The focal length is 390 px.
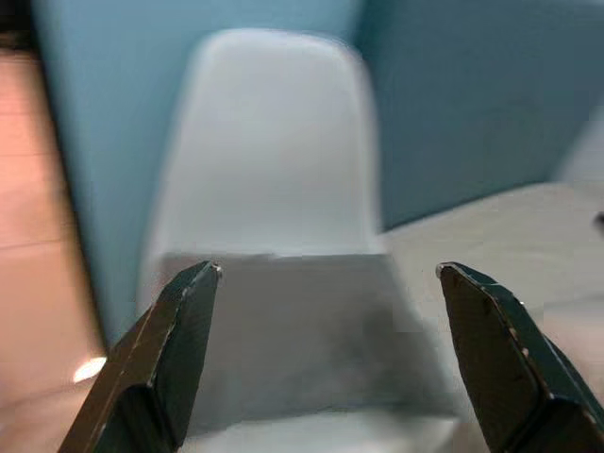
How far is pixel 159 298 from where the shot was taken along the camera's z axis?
3.54 inches

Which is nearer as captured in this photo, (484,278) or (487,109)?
(484,278)

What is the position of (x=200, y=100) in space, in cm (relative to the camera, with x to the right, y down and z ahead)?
(-15.0, -18.0, 55.9)

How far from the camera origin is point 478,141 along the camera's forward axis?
87.0 centimetres

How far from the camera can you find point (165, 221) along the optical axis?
0.59 meters

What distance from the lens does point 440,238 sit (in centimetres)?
87.6

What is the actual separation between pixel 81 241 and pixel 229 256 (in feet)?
0.95

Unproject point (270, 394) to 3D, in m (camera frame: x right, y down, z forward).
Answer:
(-0.040, 0.200, 0.454)

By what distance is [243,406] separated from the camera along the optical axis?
0.45m

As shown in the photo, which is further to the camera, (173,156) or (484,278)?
(173,156)

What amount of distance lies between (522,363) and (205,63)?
0.57 m

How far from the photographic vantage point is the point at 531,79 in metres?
0.84

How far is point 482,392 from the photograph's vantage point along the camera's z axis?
3.36 inches

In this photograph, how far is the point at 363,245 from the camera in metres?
0.71

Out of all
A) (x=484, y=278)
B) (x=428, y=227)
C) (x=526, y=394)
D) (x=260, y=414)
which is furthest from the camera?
(x=428, y=227)

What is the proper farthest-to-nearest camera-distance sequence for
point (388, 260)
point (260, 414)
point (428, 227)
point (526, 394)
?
point (428, 227) → point (388, 260) → point (260, 414) → point (526, 394)

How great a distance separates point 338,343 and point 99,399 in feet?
1.54

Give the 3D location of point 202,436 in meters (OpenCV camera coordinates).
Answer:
(-0.117, 0.243, 0.444)

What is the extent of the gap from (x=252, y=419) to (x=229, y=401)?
45 mm

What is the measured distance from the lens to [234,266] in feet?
1.91

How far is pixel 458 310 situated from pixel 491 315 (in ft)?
0.06

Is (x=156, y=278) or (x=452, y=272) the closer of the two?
(x=452, y=272)

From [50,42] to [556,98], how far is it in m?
1.03
